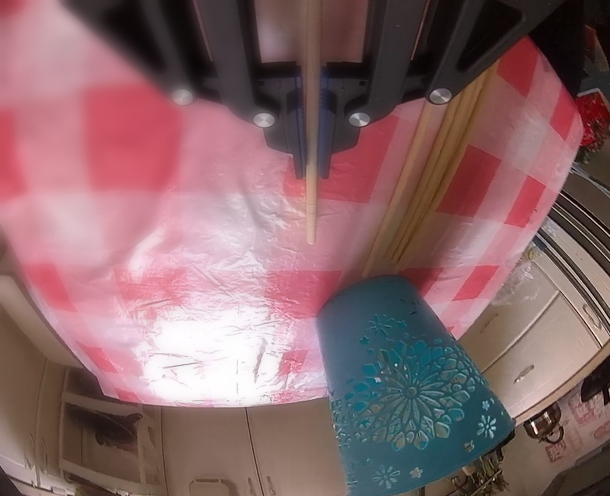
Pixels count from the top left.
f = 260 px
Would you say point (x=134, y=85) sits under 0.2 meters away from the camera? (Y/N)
Y
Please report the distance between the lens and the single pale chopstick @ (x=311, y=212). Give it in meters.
approximately 0.150 meters
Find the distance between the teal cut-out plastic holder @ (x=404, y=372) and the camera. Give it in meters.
approximately 0.139 meters
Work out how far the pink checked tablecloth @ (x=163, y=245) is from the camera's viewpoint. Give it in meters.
approximately 0.142 meters
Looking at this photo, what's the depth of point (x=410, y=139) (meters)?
approximately 0.134 meters
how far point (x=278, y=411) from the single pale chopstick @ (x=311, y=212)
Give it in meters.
approximately 1.101 meters
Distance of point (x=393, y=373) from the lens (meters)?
approximately 0.142 meters
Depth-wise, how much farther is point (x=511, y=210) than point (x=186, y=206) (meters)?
approximately 0.067 meters
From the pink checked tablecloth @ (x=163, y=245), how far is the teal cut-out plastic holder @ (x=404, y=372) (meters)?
approximately 0.167 meters
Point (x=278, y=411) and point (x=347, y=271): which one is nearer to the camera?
point (x=347, y=271)
